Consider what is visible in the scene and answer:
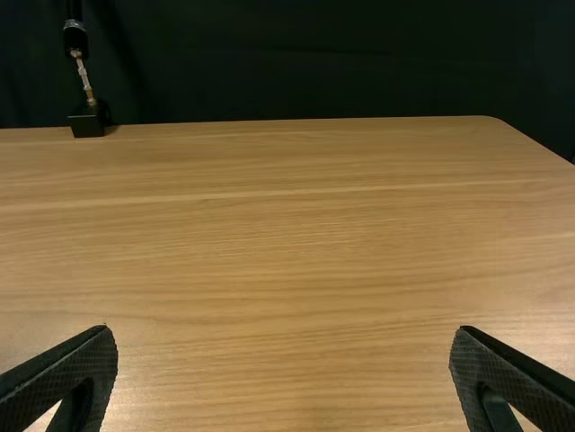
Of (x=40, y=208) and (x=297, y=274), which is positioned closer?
(x=297, y=274)

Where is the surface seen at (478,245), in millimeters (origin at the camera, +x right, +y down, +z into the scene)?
(196, 28, 345)

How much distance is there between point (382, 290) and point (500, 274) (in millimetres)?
114

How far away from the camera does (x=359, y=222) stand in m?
0.37

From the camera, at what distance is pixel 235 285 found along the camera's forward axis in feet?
0.98

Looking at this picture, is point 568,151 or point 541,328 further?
point 568,151

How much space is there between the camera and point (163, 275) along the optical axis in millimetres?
308

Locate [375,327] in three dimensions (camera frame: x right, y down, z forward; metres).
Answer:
(0.073, 0.085, 0.268)

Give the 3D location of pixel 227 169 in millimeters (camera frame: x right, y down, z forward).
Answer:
(-72, -63, 464)

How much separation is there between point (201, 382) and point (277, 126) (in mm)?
437

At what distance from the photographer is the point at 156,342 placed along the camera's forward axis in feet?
0.84

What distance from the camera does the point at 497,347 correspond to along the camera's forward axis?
0.08m

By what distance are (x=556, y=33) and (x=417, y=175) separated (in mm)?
436

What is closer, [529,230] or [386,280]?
[386,280]

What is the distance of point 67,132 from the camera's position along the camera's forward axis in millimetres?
555

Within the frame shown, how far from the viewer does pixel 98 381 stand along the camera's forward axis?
8.6 cm

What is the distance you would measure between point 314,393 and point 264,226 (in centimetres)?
18.0

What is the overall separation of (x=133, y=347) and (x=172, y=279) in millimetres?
69

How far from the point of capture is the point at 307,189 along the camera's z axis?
1.396 ft

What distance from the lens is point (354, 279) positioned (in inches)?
12.11

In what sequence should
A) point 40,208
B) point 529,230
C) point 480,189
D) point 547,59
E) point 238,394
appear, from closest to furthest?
point 238,394 < point 529,230 < point 40,208 < point 480,189 < point 547,59

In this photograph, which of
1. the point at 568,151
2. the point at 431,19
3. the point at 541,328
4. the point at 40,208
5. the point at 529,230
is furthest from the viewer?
the point at 568,151

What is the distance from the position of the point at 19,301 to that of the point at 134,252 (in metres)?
0.10
